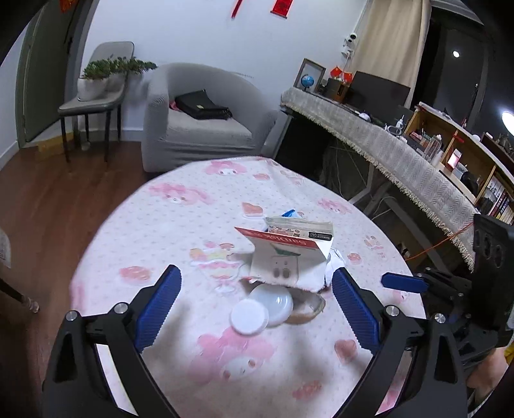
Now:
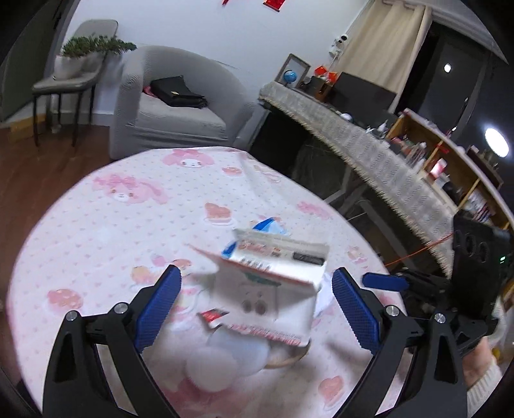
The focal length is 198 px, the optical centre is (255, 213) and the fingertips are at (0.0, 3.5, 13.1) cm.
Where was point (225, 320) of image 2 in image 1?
[260, 281]
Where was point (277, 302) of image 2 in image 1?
[298, 268]
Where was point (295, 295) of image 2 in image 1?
[311, 261]
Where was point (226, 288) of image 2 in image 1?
[261, 261]
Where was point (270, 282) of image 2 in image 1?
[292, 253]
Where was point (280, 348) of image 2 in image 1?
[302, 304]
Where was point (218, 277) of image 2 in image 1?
[254, 254]
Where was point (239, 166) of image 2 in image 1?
[267, 172]
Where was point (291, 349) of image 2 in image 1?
[310, 306]
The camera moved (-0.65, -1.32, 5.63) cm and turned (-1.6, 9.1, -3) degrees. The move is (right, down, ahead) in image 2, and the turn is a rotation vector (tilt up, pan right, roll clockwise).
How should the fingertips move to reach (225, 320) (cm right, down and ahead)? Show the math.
In image 1: (260, 281)
Lens distortion: too large to triangulate
Estimated depth ≈ 11.3 cm
Right of the camera ≈ -1.9 cm
Down from the camera ≈ 6.9 cm
From the fingertips = (right, down, depth) − fingertips = (-1.9, 6.9, 11.3) − (0.0, 3.5, 13.1) = (-1.9, 3.4, -1.8) cm
Would the fingertips close on that exact spot? no
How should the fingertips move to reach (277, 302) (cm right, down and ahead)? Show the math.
In image 1: (298, 268)
Lens distortion: too large to triangulate
Estimated depth ≈ 12.1 cm
Right of the camera ≈ 1.4 cm
Down from the camera ≈ 5.9 cm
From the fingertips = (right, down, depth) − fingertips = (1.4, 5.9, 12.1) − (0.0, 3.5, 13.1) = (1.4, 2.4, -1.0) cm
Would the fingertips close on that exact spot? no
